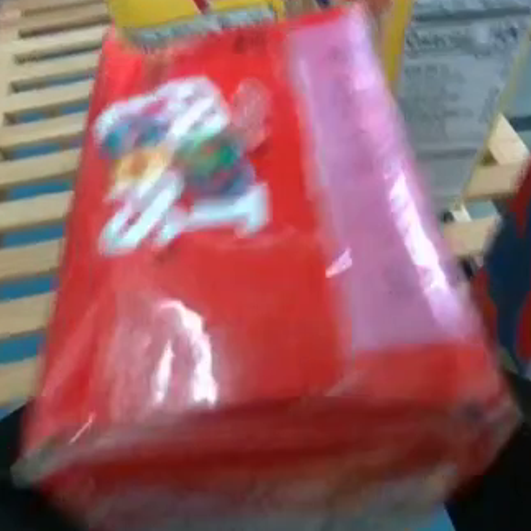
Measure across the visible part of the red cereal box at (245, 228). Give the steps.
Actual size ≈ 7.6 cm
Edge pixels: (225, 30), (274, 514)
Size in the image = √((274 - 225)² + (514 - 30)²) = 486 px
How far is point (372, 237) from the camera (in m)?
0.065
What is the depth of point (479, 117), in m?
0.170
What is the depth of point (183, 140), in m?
0.078
